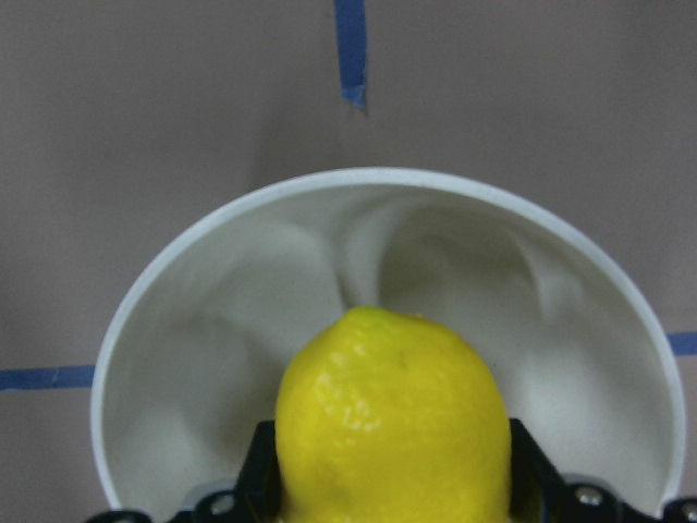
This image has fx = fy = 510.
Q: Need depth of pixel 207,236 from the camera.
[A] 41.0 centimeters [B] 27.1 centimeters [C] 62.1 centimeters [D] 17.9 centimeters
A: D
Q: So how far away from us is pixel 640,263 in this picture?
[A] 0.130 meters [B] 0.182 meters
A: B
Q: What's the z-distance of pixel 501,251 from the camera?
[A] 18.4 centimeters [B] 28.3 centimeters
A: A
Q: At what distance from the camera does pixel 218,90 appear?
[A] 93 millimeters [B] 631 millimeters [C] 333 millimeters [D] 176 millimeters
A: D
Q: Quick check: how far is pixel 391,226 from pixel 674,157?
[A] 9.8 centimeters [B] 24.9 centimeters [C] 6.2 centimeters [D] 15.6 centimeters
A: A
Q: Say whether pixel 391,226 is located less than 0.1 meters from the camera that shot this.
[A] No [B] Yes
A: A
